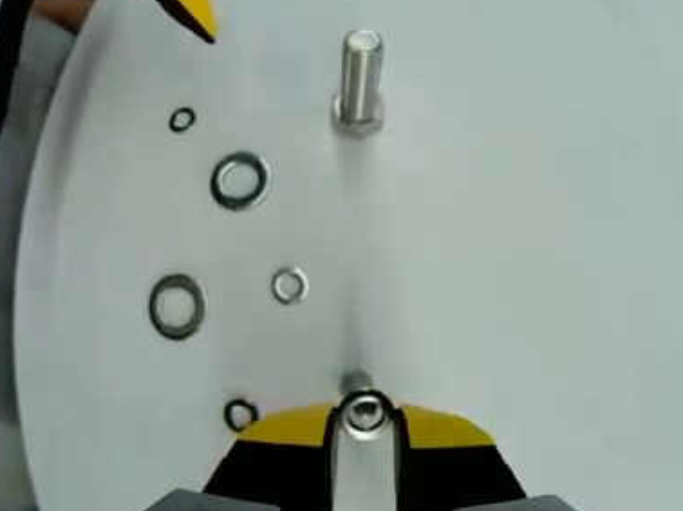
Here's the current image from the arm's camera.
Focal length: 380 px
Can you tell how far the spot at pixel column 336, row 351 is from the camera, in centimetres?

The spot at pixel column 336, row 351 sits about 19.2 centimetres away.

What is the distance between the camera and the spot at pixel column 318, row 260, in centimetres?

Roughly 20.2 centimetres.

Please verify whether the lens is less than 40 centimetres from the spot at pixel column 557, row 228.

Yes.

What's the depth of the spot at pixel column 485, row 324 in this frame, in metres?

That's 0.196 metres.

